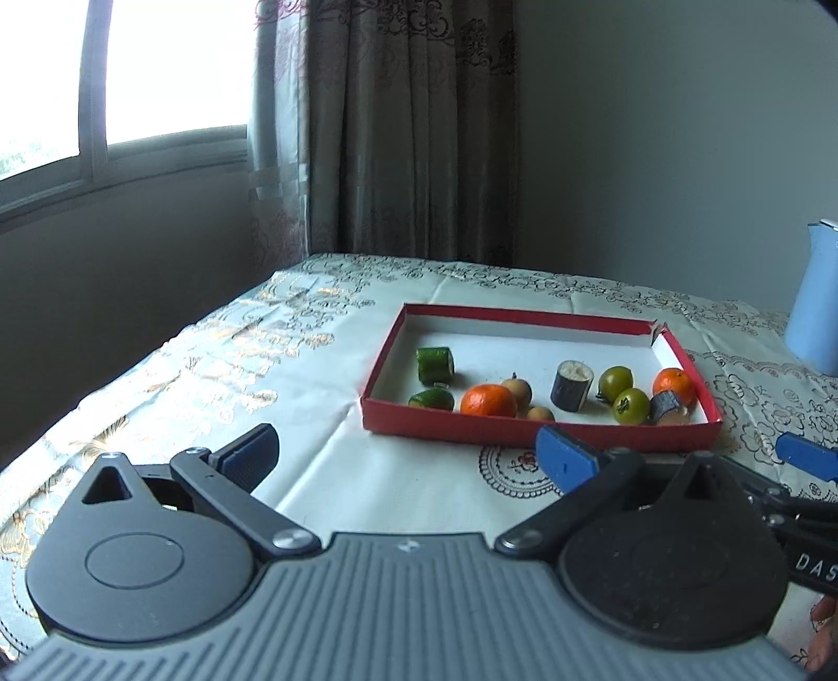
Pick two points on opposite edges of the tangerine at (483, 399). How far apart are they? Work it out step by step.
True size: about 4.3 cm
Endpoints: (462, 398), (516, 401)
Size in pixels = sqrt((516 - 462)^2 + (401 - 398)^2) = 54 px
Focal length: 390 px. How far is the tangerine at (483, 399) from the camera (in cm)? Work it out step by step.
Depth = focal length * true size / size in pixels = 390 * 4.3 / 54 = 31.1 cm
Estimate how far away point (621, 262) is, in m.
1.14
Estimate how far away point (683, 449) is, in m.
0.26
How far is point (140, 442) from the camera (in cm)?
27.6
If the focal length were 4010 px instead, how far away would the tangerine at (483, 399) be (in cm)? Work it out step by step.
Depth = focal length * true size / size in pixels = 4010 * 4.3 / 54 = 319.3 cm
